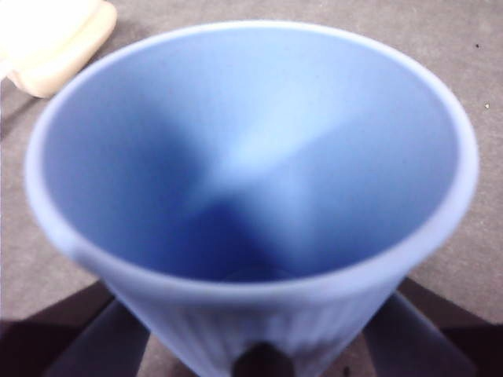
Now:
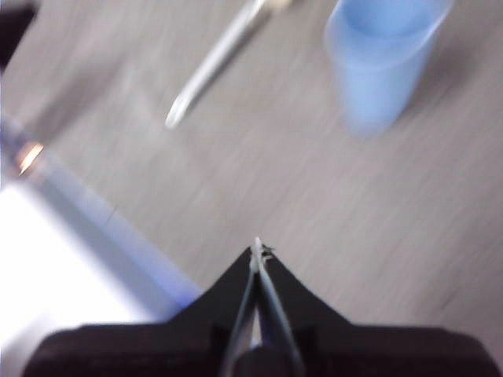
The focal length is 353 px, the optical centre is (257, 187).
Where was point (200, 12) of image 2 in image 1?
out of view
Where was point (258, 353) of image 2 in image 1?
on the gripper
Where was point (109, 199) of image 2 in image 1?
out of view
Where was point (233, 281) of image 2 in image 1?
on the gripper
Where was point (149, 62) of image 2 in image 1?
out of view
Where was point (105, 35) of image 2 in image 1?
out of view
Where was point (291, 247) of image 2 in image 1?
out of view
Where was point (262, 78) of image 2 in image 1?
out of view
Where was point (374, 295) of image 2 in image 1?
out of view
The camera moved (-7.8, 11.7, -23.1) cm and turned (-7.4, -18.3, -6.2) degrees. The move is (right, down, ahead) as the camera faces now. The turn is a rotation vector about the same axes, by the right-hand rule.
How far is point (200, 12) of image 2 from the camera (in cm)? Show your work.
Same point in image 1: out of view, so can't triangulate
Depth ≈ 51.2 cm
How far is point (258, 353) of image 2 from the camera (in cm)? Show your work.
Same point in image 1: it moves with the camera, so can't triangulate
Depth ≈ 6.8 cm
